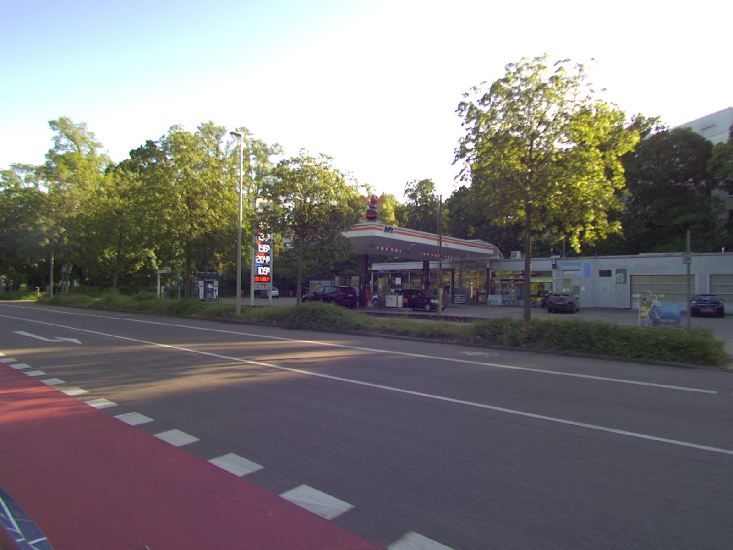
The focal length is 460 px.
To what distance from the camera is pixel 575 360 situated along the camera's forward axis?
10.4 meters

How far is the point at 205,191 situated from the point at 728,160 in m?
46.7

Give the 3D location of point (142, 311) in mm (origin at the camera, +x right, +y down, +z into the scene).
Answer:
(-13321, 2128, 27107)

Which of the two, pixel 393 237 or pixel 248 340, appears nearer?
pixel 248 340

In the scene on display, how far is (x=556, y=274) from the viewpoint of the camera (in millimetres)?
38750

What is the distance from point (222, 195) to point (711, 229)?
4955 centimetres

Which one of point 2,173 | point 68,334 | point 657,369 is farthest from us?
point 2,173

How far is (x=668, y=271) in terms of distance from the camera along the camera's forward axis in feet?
110

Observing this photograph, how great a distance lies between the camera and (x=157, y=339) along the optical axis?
1299cm

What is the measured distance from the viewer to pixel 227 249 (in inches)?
981

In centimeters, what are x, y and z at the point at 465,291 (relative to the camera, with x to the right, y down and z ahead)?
(944, 157, 4375)

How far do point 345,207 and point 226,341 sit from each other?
25.3 ft

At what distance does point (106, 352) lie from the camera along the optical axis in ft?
33.5

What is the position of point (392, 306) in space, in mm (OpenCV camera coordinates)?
(1772, 2112, 31056)

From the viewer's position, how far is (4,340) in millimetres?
12565

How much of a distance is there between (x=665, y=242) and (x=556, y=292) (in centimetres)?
2026

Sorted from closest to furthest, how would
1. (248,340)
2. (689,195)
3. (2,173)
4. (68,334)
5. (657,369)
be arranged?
(657,369)
(248,340)
(68,334)
(689,195)
(2,173)

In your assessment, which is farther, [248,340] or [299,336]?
[299,336]

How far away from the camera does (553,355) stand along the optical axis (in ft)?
37.1

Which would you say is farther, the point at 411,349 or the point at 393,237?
the point at 393,237

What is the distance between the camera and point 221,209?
2469cm

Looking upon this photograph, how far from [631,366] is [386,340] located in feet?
23.1

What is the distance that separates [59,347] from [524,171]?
12839mm
